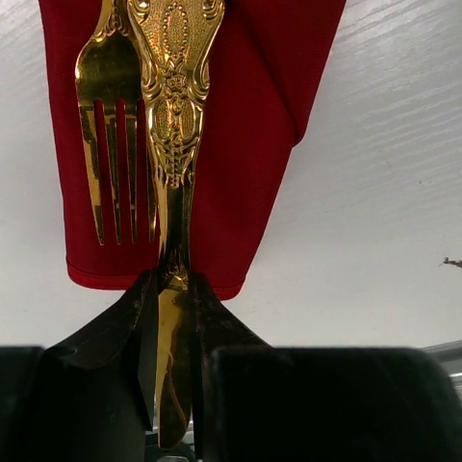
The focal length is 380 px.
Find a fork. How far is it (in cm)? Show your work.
Location: (108, 79)
Opposite edges: (81, 123), (137, 121)
Apparent size = sqrt((137 - 81)^2 + (123 - 121)^2) = 56 px
Physical size: about 1.7 cm
Distance from the camera = focal length * physical size / apparent size = 380 * 1.7 / 56 = 11.5 cm
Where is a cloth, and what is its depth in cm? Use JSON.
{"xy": [270, 48], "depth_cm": 10.6}
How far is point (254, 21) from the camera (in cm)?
10.2
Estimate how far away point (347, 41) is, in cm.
11.7
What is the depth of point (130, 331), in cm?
8.6
